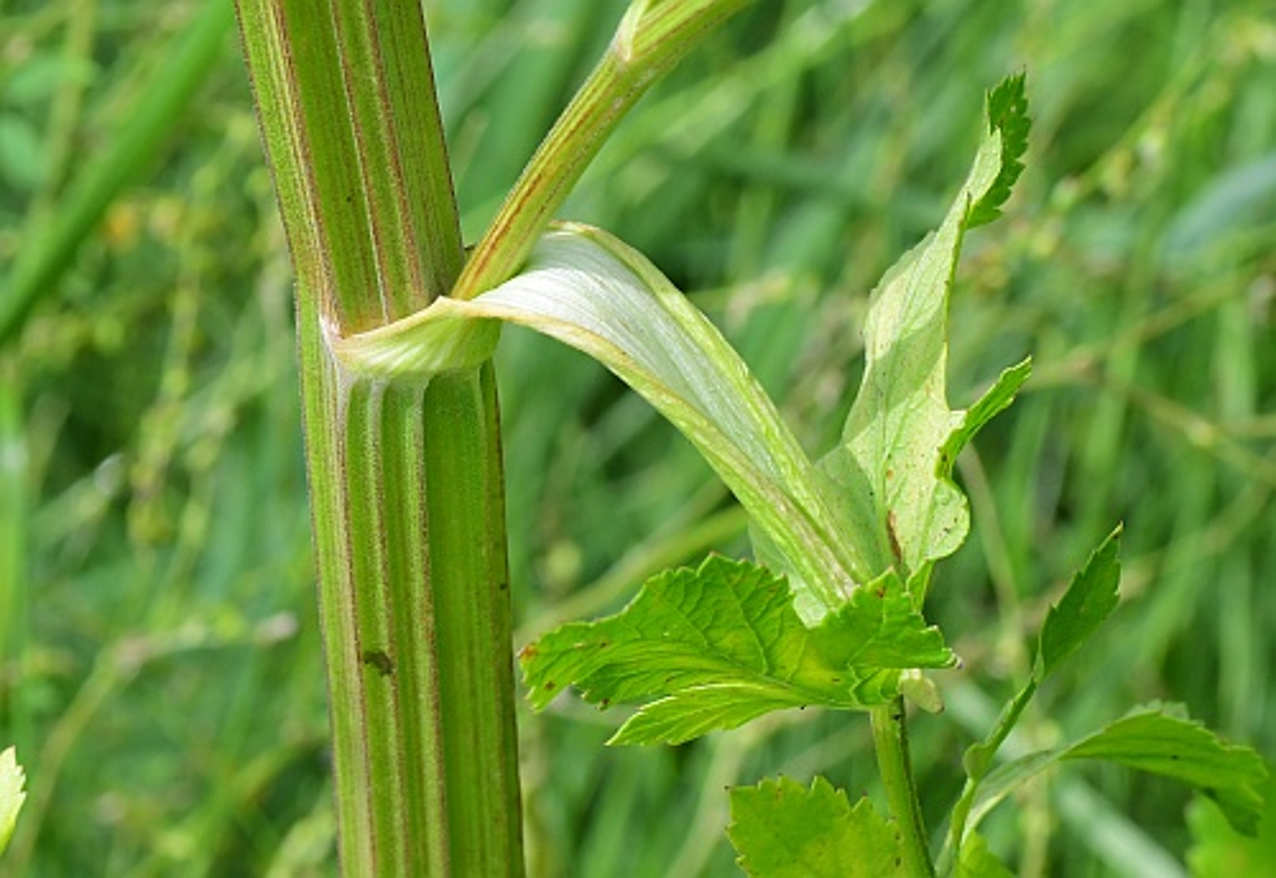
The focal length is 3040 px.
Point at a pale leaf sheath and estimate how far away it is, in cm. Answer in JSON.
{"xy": [657, 368], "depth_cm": 22.9}
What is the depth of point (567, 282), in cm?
23.2
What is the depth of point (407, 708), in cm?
24.2
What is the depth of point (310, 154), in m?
0.231
